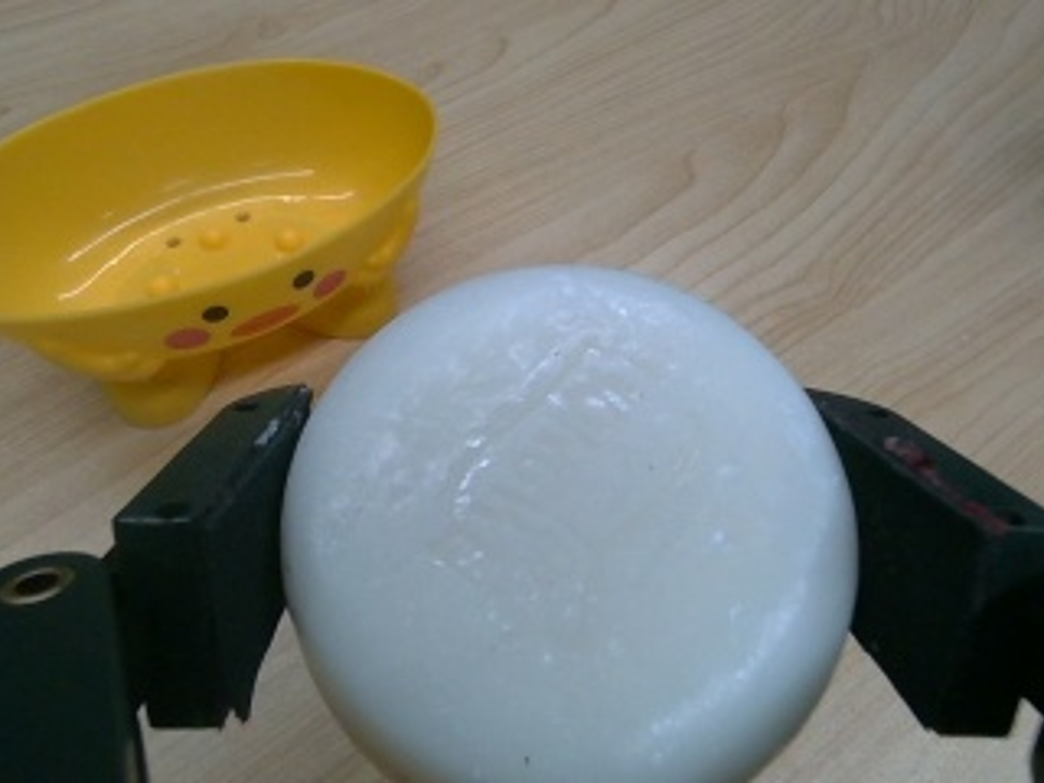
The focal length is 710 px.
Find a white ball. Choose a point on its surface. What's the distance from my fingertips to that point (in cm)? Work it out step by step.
Where the fingertips would meet: pixel (540, 439), depth: about 11.4 cm
White ball: pixel (569, 513), depth: about 7.2 cm
Forward = object depth - fingertip depth = 7.2 - 11.4 = -4.2 cm
Right of the fingertips: about 0.0 cm
Down from the fingertips: about 0.5 cm
Straight-line distance = sqrt(forward^2 + right^2 + down^2) = sqrt((-4.2)^2 + 0.0^2 + 0.5^2) = 4.2 cm
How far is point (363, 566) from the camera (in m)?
0.07
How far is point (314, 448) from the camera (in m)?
0.08
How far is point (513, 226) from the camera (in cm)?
24.3
